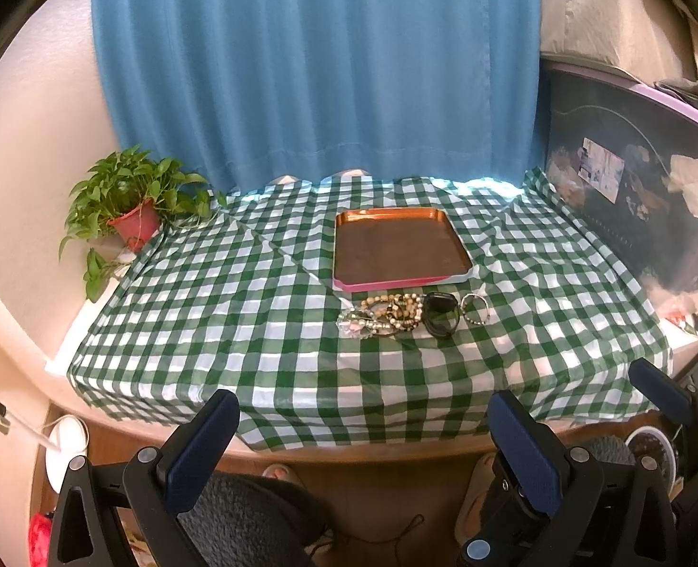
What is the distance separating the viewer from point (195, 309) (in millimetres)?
502

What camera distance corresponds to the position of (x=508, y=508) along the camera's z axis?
0.07 meters

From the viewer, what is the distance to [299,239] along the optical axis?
0.62m

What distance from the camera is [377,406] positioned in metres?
0.35

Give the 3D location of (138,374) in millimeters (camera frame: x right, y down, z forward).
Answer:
(-372, 150, 398)

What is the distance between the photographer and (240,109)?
642 mm

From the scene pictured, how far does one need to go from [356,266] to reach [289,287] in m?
0.13

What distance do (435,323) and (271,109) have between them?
692 mm

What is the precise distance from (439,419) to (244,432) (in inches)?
12.37

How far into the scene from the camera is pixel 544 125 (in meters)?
0.63

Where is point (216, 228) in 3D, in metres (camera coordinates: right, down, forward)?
(-0.352, -0.151, 0.717)

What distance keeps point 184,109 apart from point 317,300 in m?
0.67

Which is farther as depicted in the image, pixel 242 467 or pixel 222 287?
pixel 242 467

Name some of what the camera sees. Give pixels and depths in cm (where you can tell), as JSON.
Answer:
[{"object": "large translucent storage bin", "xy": [647, 212]}, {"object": "blue curtain", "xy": [314, 78], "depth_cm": 61.3}, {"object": "clear crystal-bead bracelet", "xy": [354, 323]}, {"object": "copper-coloured tray", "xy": [402, 281], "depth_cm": 48.0}, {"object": "potted green plant", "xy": [133, 197], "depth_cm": 59.7}, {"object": "black smartwatch", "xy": [440, 314], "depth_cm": 44.0}]

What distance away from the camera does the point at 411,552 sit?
1.682 feet

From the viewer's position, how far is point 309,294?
1.633ft

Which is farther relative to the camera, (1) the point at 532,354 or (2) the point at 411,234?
(2) the point at 411,234

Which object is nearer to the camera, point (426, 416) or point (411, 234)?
point (426, 416)
